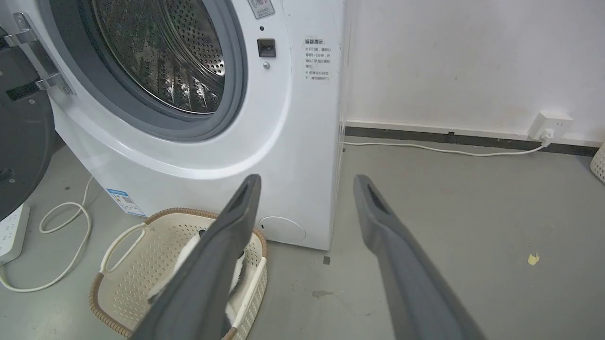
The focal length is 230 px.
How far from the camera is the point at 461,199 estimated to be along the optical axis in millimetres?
684

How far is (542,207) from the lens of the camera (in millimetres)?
645

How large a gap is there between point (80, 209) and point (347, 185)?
0.88 meters

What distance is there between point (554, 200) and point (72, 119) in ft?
4.12

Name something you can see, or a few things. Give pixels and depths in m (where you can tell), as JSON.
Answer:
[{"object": "socket", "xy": [550, 123], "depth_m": 0.721}, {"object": "power strip", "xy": [12, 231]}, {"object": "basket", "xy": [141, 250], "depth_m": 0.495}]

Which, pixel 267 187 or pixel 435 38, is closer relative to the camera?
pixel 267 187

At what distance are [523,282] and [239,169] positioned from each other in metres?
0.69

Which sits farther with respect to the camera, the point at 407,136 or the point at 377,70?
the point at 407,136

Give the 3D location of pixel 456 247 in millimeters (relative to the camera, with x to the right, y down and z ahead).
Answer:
(400, 203, 580)

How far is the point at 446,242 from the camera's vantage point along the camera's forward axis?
1.939ft

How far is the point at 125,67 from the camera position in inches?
18.31

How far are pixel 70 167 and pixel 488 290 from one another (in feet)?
4.74

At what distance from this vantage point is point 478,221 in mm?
627

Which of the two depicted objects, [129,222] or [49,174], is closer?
[129,222]

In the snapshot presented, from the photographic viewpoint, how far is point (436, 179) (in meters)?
0.75

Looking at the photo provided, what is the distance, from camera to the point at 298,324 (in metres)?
0.48

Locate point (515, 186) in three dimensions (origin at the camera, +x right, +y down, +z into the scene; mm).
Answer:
(682, 58, 706)

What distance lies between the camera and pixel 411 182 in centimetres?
75.0
